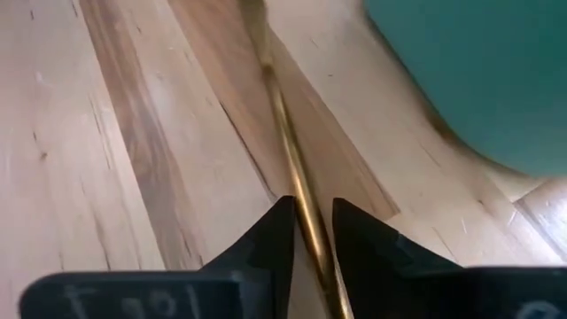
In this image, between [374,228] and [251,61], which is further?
[251,61]

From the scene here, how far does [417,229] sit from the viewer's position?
100 mm

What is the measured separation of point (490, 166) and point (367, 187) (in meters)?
0.05

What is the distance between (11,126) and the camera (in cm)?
10.3

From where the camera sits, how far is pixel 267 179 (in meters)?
0.10

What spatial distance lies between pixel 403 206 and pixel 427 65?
6.1 cm

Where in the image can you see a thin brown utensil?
(285, 141)

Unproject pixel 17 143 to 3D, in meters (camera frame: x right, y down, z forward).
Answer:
(-0.097, -0.006, 0.101)

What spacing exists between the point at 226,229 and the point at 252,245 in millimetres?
29

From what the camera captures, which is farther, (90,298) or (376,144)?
(376,144)

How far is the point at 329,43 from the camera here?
13.0cm

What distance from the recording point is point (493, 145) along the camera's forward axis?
109 millimetres

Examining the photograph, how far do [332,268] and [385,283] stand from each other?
35 millimetres

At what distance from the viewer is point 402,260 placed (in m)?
0.06

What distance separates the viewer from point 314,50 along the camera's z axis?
12.8 cm

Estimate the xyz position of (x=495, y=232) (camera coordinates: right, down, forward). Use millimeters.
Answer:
(73, 26, 101)

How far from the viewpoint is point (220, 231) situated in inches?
3.73

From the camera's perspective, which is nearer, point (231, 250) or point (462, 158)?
point (231, 250)
